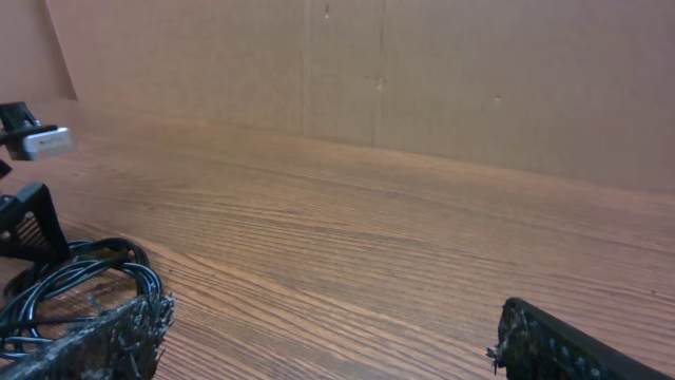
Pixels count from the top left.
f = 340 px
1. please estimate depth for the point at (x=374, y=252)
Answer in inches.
15.0 inches
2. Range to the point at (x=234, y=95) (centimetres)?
71.7 centimetres
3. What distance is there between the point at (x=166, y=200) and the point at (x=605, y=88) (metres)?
0.638 metres
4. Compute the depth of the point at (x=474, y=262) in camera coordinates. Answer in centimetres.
36.9 centimetres
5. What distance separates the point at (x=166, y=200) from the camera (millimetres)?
474 millimetres
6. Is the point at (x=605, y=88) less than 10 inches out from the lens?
no
